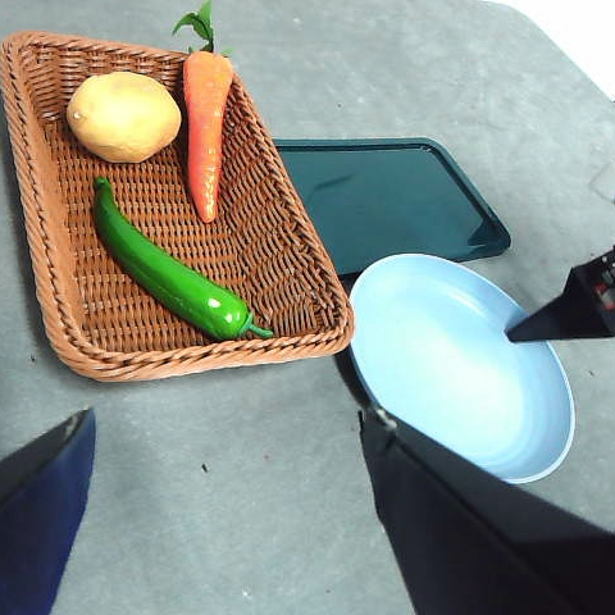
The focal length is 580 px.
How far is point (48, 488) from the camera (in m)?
0.101
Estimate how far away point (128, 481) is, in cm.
32.8
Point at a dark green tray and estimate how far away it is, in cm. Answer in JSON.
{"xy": [387, 199], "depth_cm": 56.1}
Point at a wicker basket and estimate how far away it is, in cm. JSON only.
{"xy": [55, 276], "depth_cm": 32.8}
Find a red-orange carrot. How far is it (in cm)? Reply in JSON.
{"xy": [205, 122], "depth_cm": 44.8}
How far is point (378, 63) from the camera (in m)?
0.723
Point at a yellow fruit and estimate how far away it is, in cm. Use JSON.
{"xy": [123, 114], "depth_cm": 40.7}
